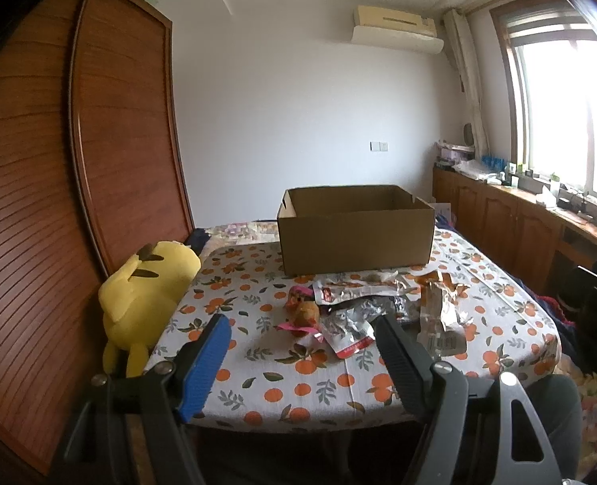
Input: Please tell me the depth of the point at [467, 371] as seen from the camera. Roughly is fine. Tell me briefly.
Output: It's roughly 22 cm from the lens.
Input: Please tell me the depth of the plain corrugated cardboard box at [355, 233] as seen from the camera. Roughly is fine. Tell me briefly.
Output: It's roughly 44 cm from the lens.
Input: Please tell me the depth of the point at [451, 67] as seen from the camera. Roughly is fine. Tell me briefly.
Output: It's roughly 167 cm from the lens.
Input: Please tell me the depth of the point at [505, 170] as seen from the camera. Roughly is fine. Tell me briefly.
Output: It's roughly 137 cm from the lens.
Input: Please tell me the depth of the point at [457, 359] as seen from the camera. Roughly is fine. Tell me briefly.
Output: It's roughly 24 cm from the lens.
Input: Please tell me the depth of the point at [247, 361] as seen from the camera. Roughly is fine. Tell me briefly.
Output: It's roughly 29 cm from the lens.
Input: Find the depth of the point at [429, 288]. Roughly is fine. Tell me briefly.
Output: Roughly 34 cm.
